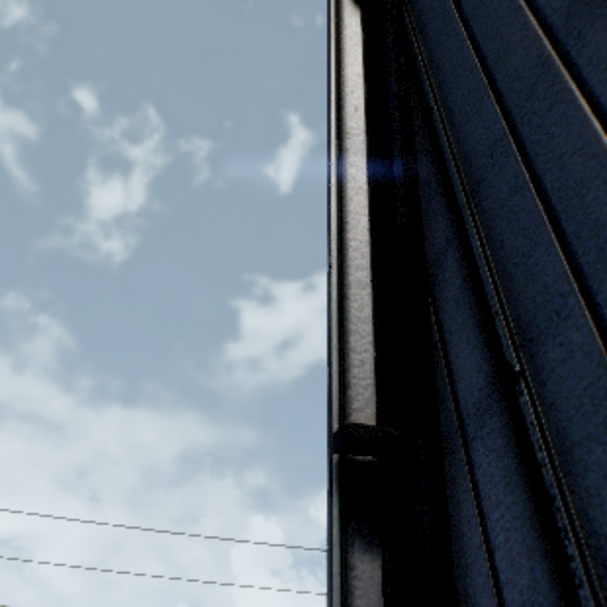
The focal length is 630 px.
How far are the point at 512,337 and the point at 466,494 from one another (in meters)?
0.71

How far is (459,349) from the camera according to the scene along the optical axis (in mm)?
2987

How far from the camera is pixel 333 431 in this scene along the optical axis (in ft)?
11.7

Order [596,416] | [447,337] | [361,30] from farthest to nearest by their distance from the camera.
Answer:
[361,30]
[447,337]
[596,416]

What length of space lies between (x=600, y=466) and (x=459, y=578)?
104 cm

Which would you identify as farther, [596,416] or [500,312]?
[500,312]

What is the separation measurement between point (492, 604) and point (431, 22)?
3.24m

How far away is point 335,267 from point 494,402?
5.67 feet

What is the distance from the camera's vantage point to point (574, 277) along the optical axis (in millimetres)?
2195

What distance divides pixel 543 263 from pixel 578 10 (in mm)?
912

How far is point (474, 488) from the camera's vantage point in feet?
8.74

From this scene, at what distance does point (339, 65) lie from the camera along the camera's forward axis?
505 cm

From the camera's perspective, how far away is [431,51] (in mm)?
3896

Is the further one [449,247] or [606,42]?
[449,247]

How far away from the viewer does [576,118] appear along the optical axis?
91.0 inches

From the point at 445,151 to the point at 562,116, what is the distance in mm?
1097

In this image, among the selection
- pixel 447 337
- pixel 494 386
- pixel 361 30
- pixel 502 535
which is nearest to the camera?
pixel 502 535

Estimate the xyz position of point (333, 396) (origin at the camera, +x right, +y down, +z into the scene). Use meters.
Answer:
(0.16, 0.55, 3.66)

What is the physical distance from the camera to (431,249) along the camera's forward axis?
348 centimetres

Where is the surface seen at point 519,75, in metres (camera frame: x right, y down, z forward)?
(0.89, -0.95, 2.76)

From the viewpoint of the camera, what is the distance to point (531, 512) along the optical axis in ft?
7.38

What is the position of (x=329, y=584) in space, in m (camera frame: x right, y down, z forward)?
(0.12, 1.46, 3.23)

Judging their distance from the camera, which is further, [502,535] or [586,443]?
[502,535]
